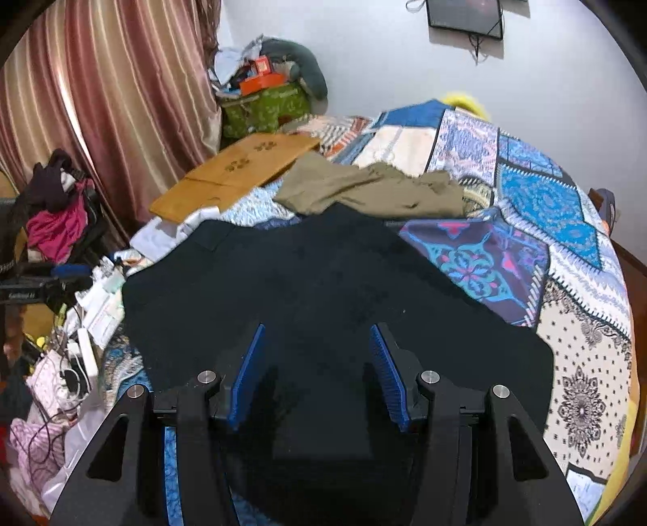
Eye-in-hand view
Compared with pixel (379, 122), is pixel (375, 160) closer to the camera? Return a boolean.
true
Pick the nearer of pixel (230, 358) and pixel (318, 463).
pixel (230, 358)
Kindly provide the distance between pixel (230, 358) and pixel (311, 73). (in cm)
173.1 cm
